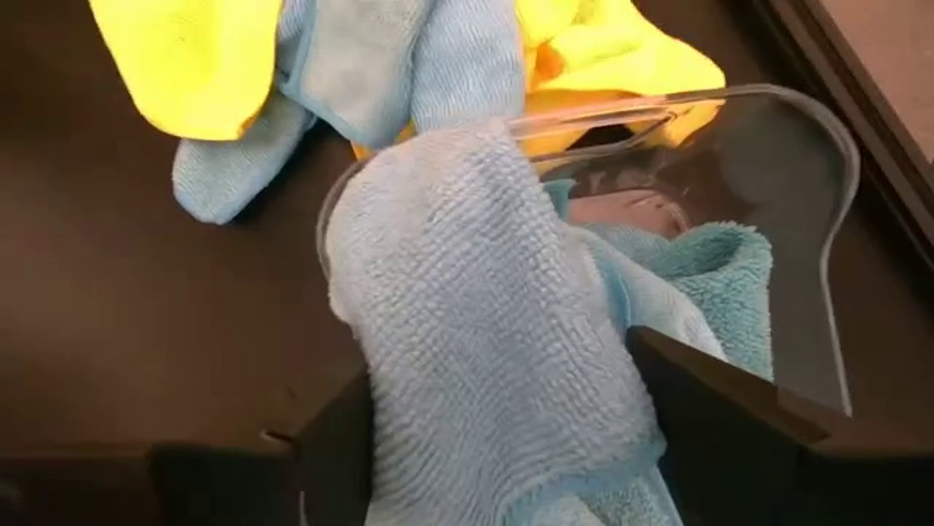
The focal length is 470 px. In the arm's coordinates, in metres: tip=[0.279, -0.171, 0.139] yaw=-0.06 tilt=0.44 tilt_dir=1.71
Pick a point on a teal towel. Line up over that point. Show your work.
Teal towel: pixel (727, 295)
Going straight down, the gripper lands at: (515, 346)
Error right in the picture ≈ 0.070 m
Error up in the picture ≈ 0.011 m
Picture right, in the arm's axes = (cos(yaw), sin(yaw)) = (cos(-0.06), sin(-0.06)) = (0.998, -0.060)
Picture up, in the arm's axes = (-sin(yaw), cos(yaw)) = (0.060, 0.998)
Move = error right · picture right + error up · picture up = 0.070 · (0.998, -0.060) + 0.011 · (0.060, 0.998) = (0.071, 0.007) m
New position = tip + move = (0.279, -0.171) + (0.071, 0.007) = (0.350, -0.164) m
Length of the move = √(0.071² + 0.007²) = 0.071 m
Already lined up (within 0.02 m)? 0.071 ≥ 0.02, so no
